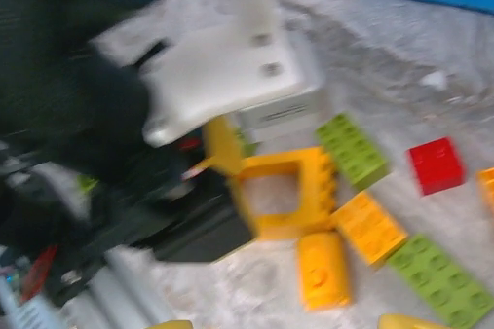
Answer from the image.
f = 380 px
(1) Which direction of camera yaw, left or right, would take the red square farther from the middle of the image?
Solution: left
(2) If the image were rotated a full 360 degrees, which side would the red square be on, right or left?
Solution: right
